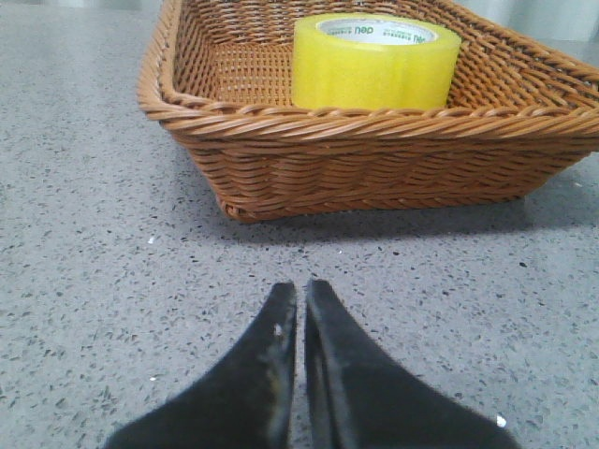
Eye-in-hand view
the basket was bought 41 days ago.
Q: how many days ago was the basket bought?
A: it was bought 41 days ago.
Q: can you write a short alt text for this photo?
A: a roll of yellow tape sits in a brown woven basket on a speckled grey surface, with dark gripper fingers in the foreground.
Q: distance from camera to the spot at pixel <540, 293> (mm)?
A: approx. 206 mm
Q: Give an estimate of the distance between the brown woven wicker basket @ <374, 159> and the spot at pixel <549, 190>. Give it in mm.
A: approx. 144 mm
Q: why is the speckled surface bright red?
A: it isn't red, the speckled surface is grey.
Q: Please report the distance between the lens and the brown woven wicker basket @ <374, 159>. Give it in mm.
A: approx. 204 mm
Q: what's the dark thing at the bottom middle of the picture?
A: it looks like a pair of dark gripper fingers, out of focus.
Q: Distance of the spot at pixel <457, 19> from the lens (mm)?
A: approx. 382 mm
